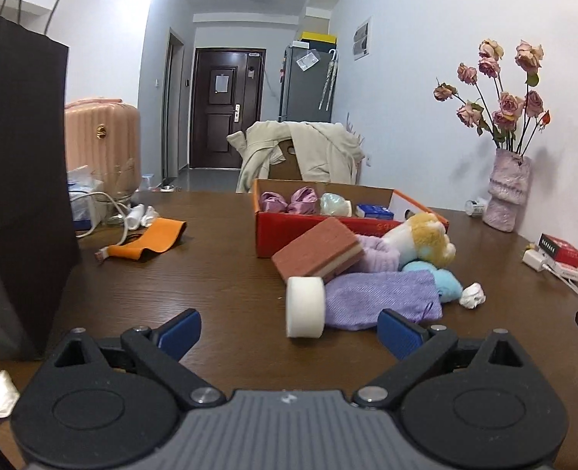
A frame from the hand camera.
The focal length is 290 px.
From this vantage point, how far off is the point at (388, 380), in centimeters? 6.5
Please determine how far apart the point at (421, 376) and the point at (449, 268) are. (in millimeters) 450
